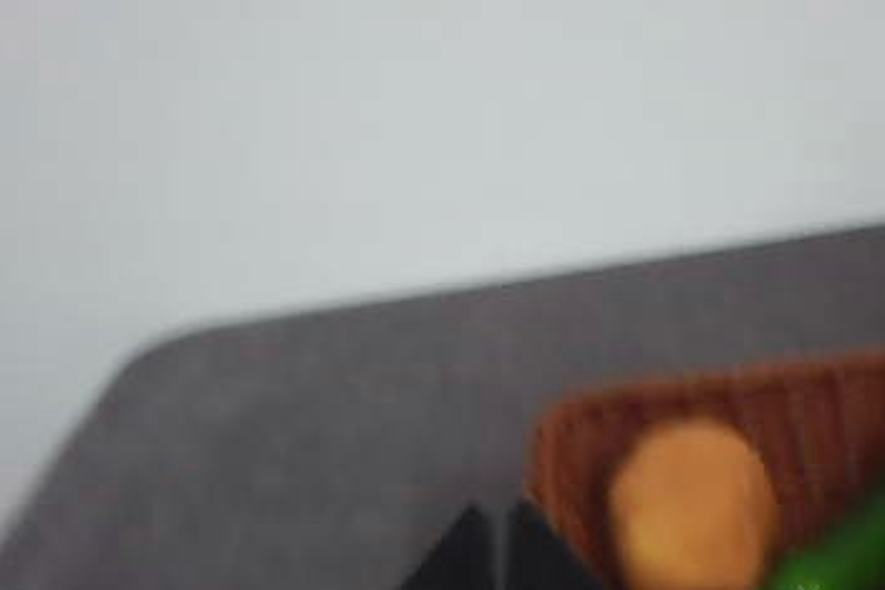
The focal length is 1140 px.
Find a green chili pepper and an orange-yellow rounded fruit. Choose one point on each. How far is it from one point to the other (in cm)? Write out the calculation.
Green chili pepper: at (830, 578), depth ≈ 39.3 cm
Orange-yellow rounded fruit: at (692, 490), depth ≈ 40.8 cm
Offset across the image ≈ 5.2 cm
Depth offset = 40.8 − 39.3 = 1.5 cm
Straight-line distance = √(offset across the image² + depth offset²) = √(5.2² + 1.5²) = 5.4 cm
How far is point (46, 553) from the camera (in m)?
0.56
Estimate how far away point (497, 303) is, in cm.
75.0
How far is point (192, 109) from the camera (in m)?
0.72
